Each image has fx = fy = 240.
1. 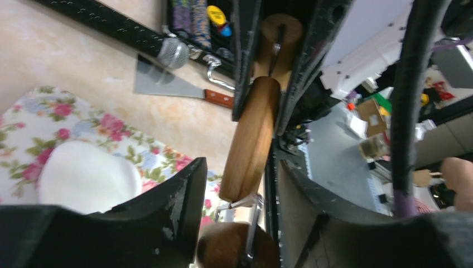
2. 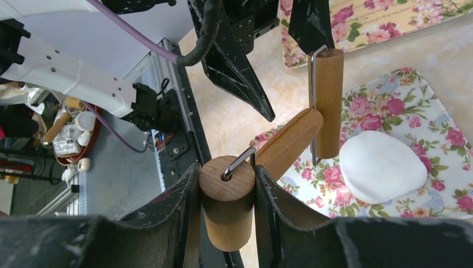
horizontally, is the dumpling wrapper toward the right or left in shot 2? right
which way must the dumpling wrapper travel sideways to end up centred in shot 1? right
